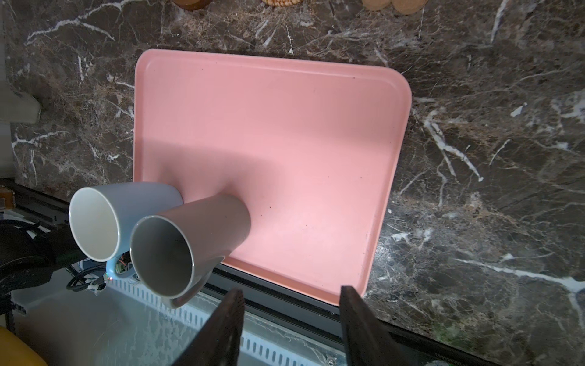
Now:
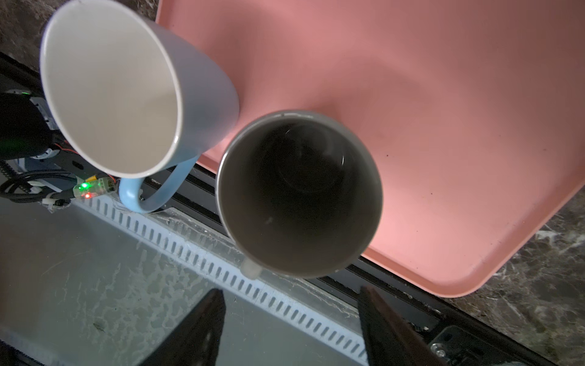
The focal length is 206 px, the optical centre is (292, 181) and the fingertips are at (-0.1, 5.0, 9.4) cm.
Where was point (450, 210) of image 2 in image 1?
[324, 234]
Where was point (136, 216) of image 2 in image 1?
[141, 286]
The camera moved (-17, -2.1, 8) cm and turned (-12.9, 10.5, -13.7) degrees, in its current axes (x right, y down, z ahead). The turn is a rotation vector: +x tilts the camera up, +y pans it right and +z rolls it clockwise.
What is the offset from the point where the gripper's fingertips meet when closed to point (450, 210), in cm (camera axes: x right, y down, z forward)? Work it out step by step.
In image 1: (324, 234)
Lens distortion: small
Without the rotation = (324, 234) rotated by (12.9, -10.5, 13.7) degrees = (278, 188)
Shift in x = 278 − 450 = -172 px
Pixels from centre = 278 − 292 = -14 px
Depth = (focal length × move right − pixels from centre × move ahead) / shift = (206 × (-17) − (-14) × 8) / (-172) = (-3502 − (-112)) / (-172) = -3390 / (-172) = 19.7 cm
Right of the camera ≈ 15.2 cm
Down from the camera ≈ 2.5 cm
Offset = (right, down, depth) − fingertips = (15.2, 2.5, 19.7) − (-0.1, 5.0, 9.4) = (15.3, -2.5, 10.3) cm
Between the fingers? no
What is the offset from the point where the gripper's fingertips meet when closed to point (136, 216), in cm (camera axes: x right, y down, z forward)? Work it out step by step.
In image 1: (141, 286)
Lens distortion: small
Without the rotation = (141, 286) rotated by (12.9, -10.5, 13.7) degrees = (69, 200)
Shift in x = 69 − 136 = -67 px
Pixels from centre = 69 − 292 = -223 px
Depth = (focal length × move right − pixels from centre × move ahead) / shift = (206 × (-17) − (-223) × 8) / (-67) = (-3502 − (-1784)) / (-67) = -1718 / (-67) = 25.6 cm
Right of the camera ≈ -19.5 cm
Down from the camera ≈ 4.0 cm
Offset = (right, down, depth) − fingertips = (-19.5, 4.0, 25.6) − (-0.1, 5.0, 9.4) = (-19.4, -1.0, 16.2) cm
Between the fingers? no
